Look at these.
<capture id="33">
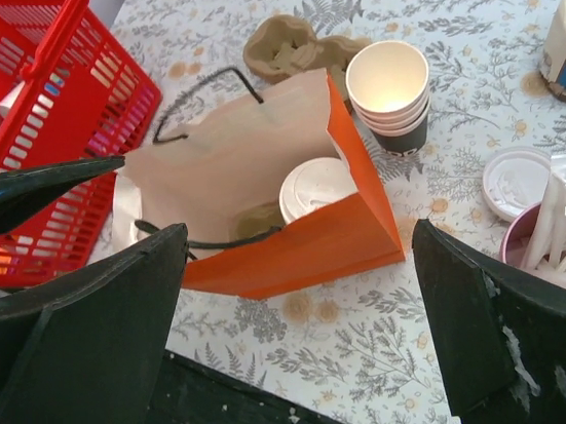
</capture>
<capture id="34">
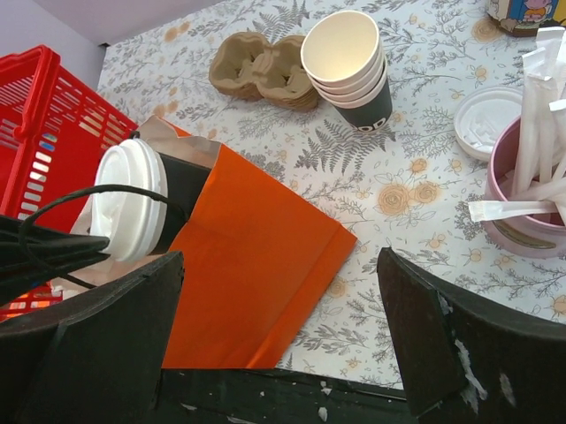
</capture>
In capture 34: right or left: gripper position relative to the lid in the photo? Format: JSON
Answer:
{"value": "left"}
